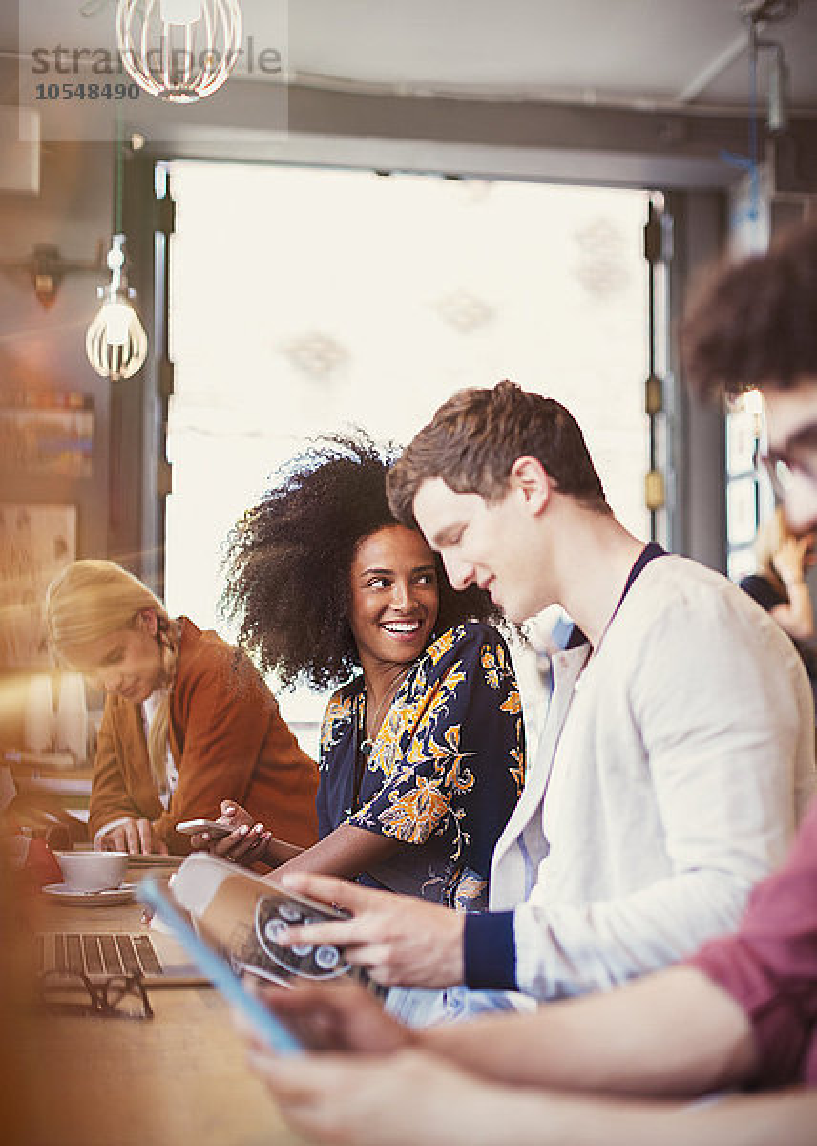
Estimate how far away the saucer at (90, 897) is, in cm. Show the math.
Edge pixels: (44, 895), (135, 895)
Real size ≈ 13.0 cm
Size in the image = 135 - 44 = 91 px
Focal length ≈ 1260 px
Distance = focal length × real size / size in the image = 1260 × 13.0 / 91 = 180.0 cm
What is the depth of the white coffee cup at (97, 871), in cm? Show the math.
Edge pixels: (58, 863), (128, 863)
Real size ≈ 10.2 cm
Size in the image = 128 - 58 = 70 px
Distance = focal length × real size / size in the image = 1260 × 10.2 / 70 = 183.6 cm
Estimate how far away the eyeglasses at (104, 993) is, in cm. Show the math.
Edge pixels: (41, 992), (149, 997)
Real size ≈ 10.8 cm
Size in the image = √((149 - 41)² + (997 - 992)²) = 108 px
Distance = focal length × real size / size in the image = 1260 × 10.8 / 108 = 126.0 cm
